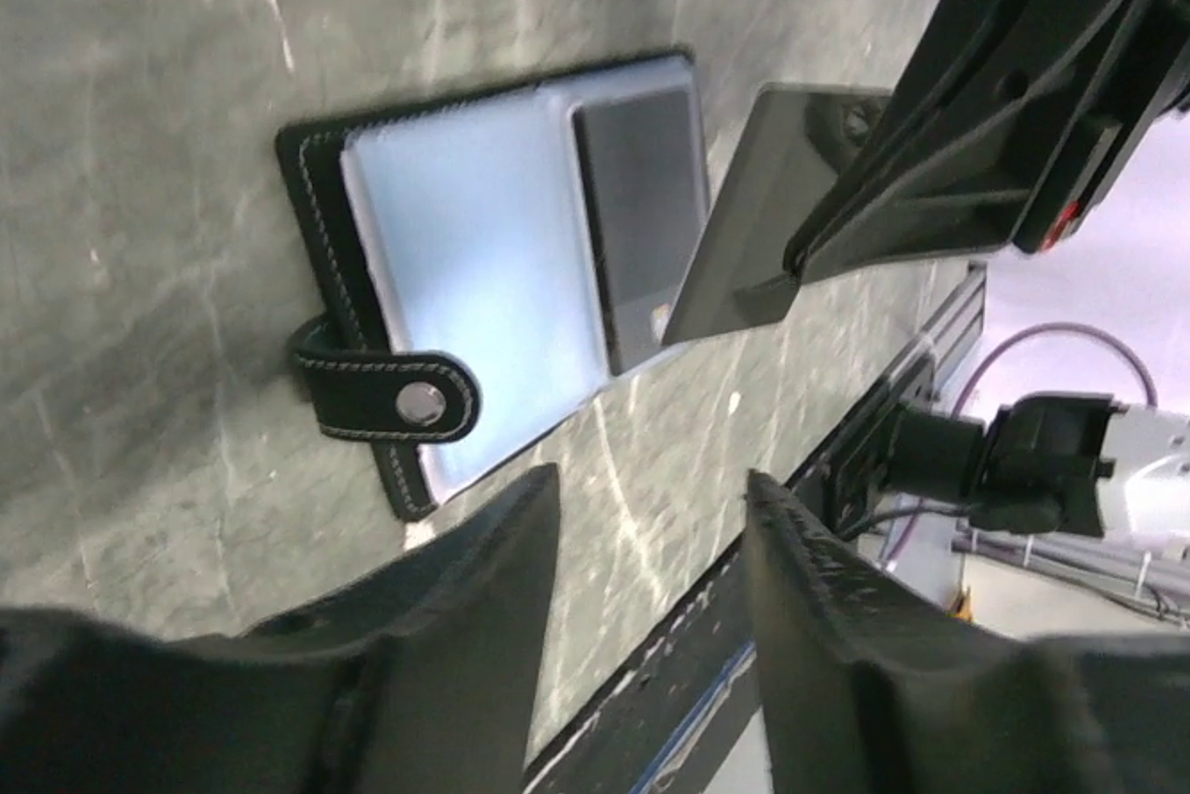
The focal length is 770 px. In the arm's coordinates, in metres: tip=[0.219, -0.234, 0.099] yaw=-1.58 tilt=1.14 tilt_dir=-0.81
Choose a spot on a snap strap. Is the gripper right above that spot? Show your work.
Snap strap: pixel (391, 398)
Spot straight below the gripper: (369, 421)
Gap right in the picture ~ -0.014 m, ignoring height (the point only appears right of the landing spot because of the viewpoint)
Gap up in the picture ~ 0.012 m
Picture right, in the arm's axes = (cos(yaw), sin(yaw)) = (cos(-1.58), sin(-1.58)) = (-0.009, -1.000)
Picture up, in the arm's axes = (-sin(yaw), cos(yaw)) = (1.000, -0.009)
Move = gap right * picture right + gap up * picture up = -0.014 * (-0.009, -1.000) + 0.012 * (1.000, -0.009) = (0.012, 0.014) m
Goal = tip + move = (0.219, -0.234) + (0.012, 0.014) = (0.231, -0.220) m
Distance to move = sqrt(0.012**2 + 0.014**2) = 0.018 m
Lined up (within 0.02 m)? 0.018 < 0.02, so yes
